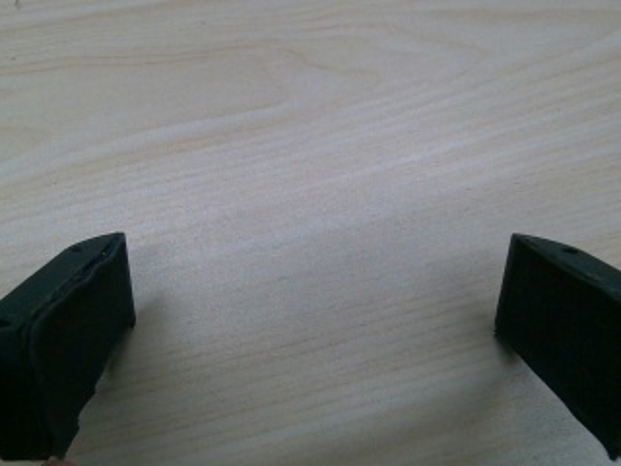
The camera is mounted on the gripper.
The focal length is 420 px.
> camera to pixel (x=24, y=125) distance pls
12.4 centimeters
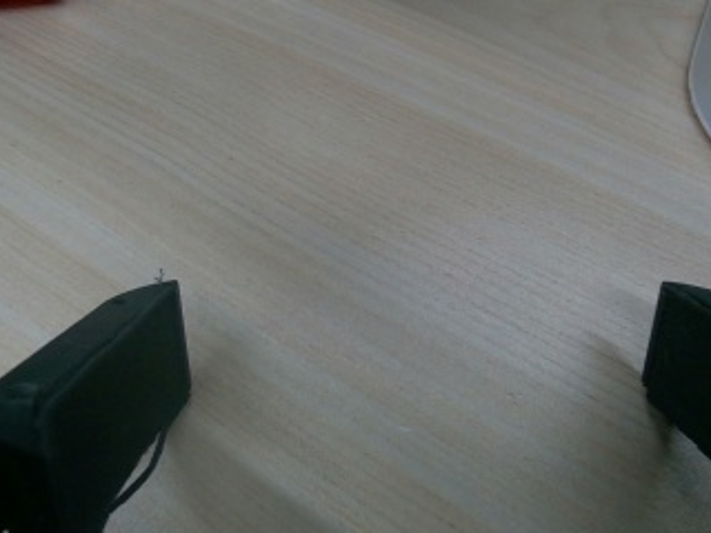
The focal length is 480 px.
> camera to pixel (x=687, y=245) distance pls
10.9 centimeters
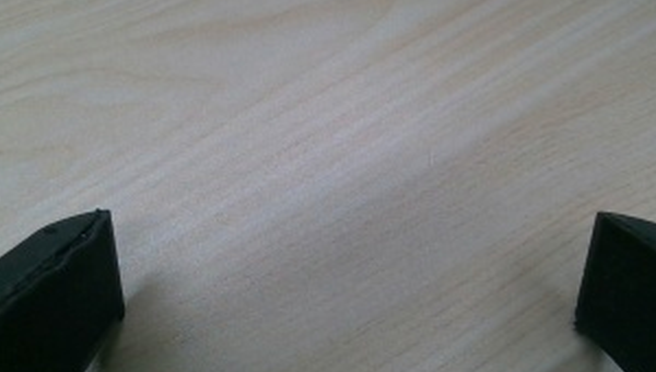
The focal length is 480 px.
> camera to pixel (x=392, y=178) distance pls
11.2 centimeters
